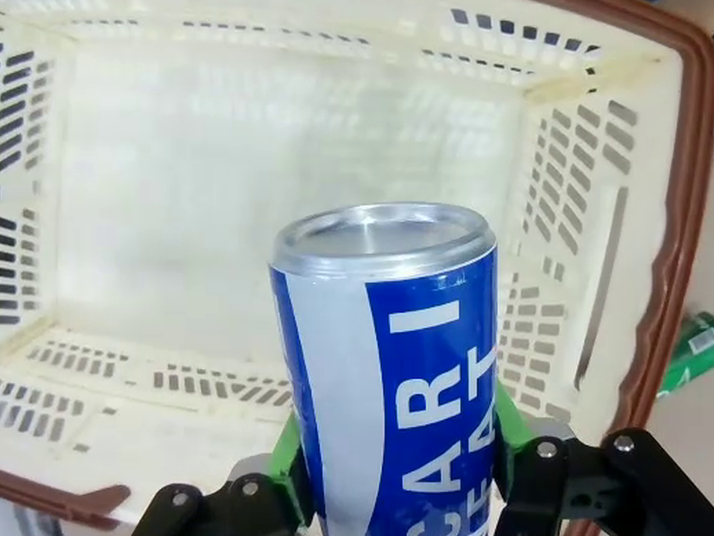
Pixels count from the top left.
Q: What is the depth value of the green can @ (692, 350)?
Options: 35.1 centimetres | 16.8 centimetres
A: 35.1 centimetres
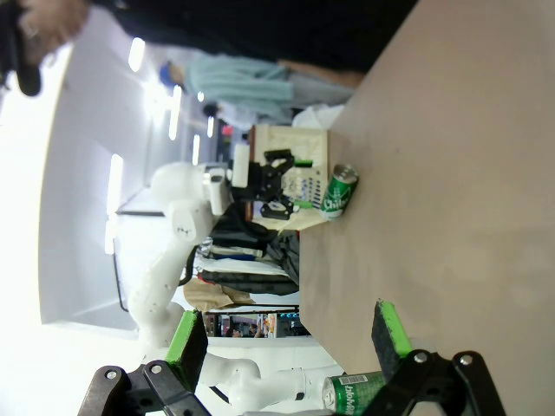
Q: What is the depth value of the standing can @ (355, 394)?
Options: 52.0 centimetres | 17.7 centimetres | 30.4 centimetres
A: 30.4 centimetres
